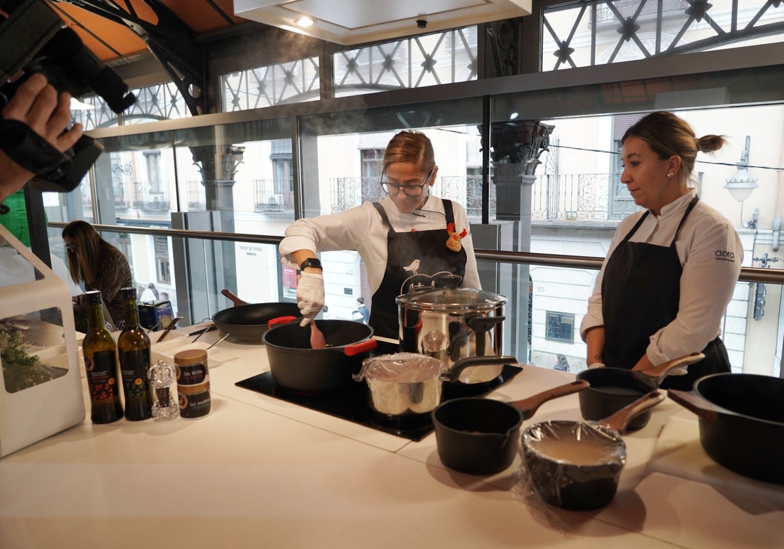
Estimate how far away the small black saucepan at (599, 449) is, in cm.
81.7
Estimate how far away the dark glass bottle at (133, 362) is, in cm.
114.0
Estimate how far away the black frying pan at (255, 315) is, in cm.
177.5
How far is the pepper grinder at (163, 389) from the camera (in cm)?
117.3
